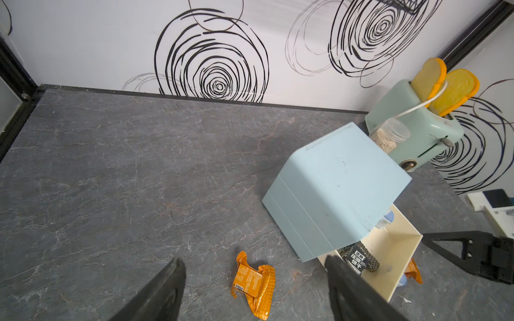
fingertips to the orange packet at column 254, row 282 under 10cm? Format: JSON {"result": false}
